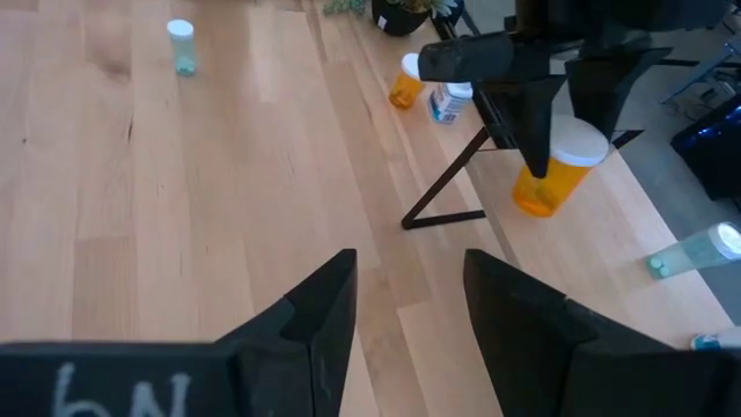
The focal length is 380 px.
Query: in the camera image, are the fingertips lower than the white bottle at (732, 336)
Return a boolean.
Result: False
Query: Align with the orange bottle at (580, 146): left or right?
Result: right
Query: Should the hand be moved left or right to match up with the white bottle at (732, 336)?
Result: right
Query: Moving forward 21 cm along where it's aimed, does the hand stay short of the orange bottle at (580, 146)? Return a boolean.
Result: False
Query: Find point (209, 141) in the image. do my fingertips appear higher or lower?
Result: Lower
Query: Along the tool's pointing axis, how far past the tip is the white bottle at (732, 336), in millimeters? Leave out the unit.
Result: 134
